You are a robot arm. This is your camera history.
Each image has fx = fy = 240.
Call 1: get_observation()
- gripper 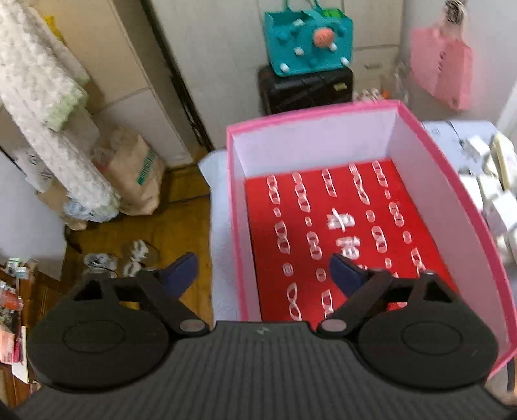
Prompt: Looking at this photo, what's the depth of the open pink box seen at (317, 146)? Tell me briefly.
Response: Depth: 0.279m.

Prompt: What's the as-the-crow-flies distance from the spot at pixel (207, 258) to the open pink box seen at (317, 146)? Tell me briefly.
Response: ~0.890m

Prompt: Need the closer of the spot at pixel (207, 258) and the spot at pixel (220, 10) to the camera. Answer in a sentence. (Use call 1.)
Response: The nearer one is the spot at pixel (220, 10).

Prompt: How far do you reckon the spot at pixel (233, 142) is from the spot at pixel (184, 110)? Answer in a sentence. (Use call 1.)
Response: The distance is about 1.130m.

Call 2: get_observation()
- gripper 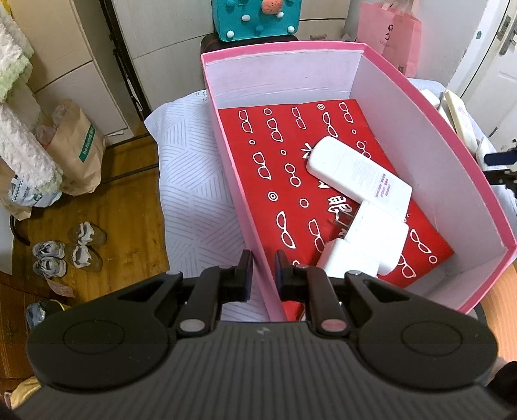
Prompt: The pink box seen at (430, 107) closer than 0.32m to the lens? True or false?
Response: True.

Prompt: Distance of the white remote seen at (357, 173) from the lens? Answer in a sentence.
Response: The camera is 0.243m from the white remote seen at (357, 173).

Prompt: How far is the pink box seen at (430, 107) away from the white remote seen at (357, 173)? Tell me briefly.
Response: Best guess: 0.112m.

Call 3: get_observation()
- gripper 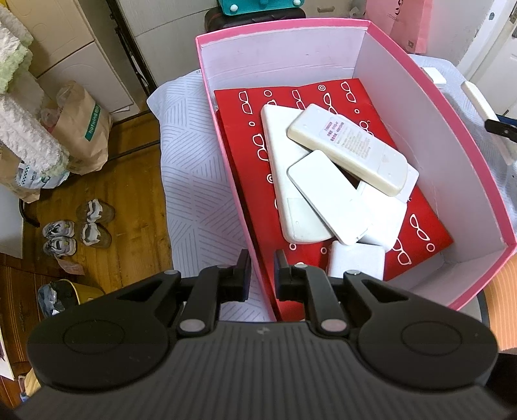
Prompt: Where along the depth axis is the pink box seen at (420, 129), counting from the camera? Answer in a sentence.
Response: The depth is 0.213m.

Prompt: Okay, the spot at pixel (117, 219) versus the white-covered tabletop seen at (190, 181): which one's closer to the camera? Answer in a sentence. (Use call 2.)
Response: The white-covered tabletop seen at (190, 181) is closer.

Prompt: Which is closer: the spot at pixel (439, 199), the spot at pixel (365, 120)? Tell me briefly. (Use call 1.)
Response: Should be the spot at pixel (439, 199).

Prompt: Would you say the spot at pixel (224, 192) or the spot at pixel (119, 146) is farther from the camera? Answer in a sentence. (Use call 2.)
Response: The spot at pixel (119, 146) sits farther back.

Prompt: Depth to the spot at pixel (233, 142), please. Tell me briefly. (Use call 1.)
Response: Maybe 0.260m.

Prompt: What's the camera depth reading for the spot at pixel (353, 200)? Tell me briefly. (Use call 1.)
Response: Roughly 0.270m from the viewpoint.

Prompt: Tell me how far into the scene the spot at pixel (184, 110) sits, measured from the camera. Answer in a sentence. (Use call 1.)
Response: I'd say 1.231m.

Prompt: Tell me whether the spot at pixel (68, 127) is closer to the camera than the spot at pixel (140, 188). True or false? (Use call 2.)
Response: True.

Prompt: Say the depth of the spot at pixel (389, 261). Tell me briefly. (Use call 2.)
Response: Maybe 0.189m.

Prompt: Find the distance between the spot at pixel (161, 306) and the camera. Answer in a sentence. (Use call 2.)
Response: It's about 0.068m away.

